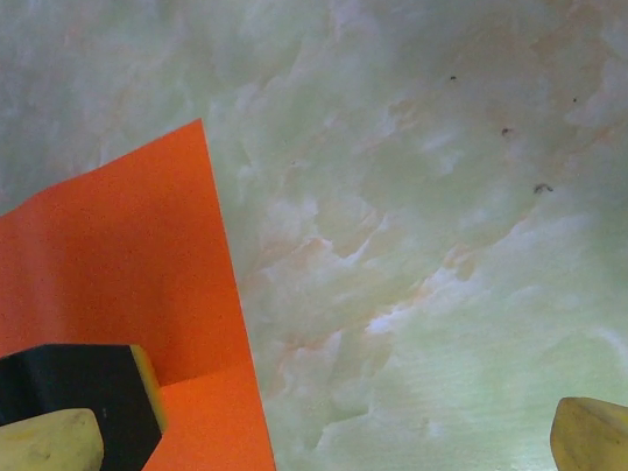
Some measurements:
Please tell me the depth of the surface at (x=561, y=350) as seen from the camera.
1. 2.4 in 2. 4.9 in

2.

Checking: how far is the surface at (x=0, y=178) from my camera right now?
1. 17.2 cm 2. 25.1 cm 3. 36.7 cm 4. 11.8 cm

2.

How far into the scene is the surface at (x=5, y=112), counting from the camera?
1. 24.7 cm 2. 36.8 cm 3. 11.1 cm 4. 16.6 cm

1.

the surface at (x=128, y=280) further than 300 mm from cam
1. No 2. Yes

1.

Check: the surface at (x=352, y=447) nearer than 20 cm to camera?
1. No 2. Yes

2.

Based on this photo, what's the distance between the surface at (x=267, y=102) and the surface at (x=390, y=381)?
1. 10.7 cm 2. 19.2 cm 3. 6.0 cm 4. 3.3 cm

1.

